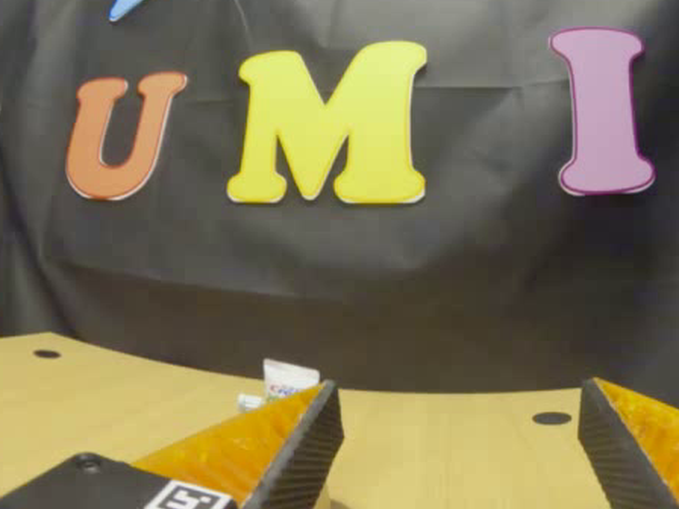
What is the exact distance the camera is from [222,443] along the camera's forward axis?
12.5 centimetres

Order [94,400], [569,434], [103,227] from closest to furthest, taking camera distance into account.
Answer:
1. [569,434]
2. [94,400]
3. [103,227]

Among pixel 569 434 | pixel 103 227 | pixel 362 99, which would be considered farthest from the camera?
pixel 103 227

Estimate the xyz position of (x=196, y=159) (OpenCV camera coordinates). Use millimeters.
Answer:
(-299, -202, 943)

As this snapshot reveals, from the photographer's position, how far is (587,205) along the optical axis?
0.690 m

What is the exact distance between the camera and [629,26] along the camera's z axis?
2.089 ft

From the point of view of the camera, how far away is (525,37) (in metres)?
0.736

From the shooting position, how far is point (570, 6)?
70.0 centimetres

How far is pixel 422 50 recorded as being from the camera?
81.1 cm

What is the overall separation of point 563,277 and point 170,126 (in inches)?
33.37

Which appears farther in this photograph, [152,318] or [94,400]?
[152,318]

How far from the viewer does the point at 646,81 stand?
631 millimetres

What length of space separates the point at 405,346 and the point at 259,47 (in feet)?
2.382

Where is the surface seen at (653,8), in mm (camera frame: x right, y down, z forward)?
(537, -486, 612)

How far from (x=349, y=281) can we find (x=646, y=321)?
506 mm

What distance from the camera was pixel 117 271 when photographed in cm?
97.9

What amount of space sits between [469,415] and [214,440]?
2.147 ft

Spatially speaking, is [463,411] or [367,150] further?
[367,150]

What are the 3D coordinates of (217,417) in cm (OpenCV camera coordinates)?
(-20.4, 29.1, 71.0)

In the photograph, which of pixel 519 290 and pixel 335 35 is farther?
pixel 335 35

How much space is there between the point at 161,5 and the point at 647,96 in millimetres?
1160

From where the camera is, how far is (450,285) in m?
0.778

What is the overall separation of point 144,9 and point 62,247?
0.706 m
